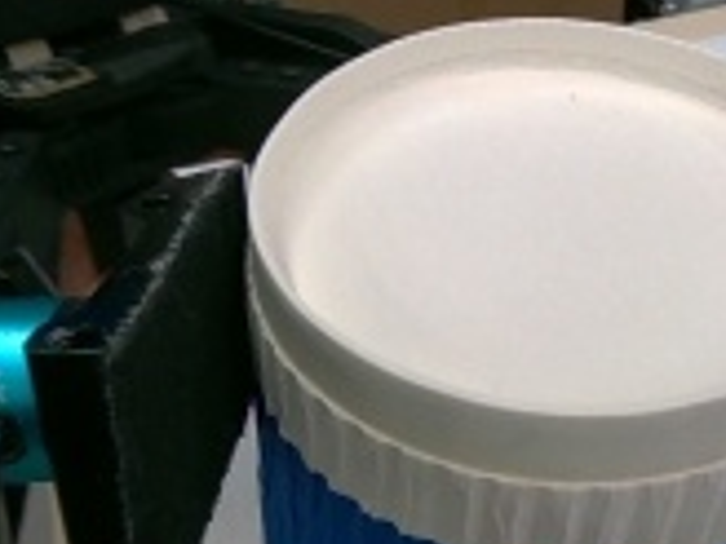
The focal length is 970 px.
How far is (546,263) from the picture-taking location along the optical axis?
0.081m

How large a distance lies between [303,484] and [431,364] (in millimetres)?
20

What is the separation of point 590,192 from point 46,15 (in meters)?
0.159

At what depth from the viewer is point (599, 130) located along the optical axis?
0.095 metres

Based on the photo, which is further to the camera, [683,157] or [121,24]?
[121,24]

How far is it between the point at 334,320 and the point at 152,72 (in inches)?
5.93

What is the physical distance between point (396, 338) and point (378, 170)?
0.022m

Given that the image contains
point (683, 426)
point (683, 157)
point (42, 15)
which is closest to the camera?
point (683, 426)

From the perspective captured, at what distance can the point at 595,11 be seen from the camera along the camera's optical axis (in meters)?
2.213

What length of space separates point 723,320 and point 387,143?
0.121 feet

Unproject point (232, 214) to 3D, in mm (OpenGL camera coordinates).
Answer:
(-12, 6, -95)

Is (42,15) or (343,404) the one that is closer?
(343,404)

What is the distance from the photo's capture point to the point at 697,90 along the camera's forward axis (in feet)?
0.325

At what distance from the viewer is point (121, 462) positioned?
2.90 inches

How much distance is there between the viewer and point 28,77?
0.211 metres

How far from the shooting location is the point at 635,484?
70 millimetres

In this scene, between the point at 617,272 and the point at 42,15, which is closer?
the point at 617,272

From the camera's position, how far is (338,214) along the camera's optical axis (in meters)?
0.088

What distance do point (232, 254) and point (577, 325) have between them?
0.035 metres

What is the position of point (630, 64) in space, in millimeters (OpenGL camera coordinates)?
(29, 22, -102)

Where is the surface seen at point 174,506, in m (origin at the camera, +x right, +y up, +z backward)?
(-0.016, -0.020, -0.084)

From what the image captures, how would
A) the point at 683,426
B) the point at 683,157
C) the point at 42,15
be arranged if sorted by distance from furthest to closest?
the point at 42,15, the point at 683,157, the point at 683,426

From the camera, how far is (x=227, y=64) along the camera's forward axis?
227mm
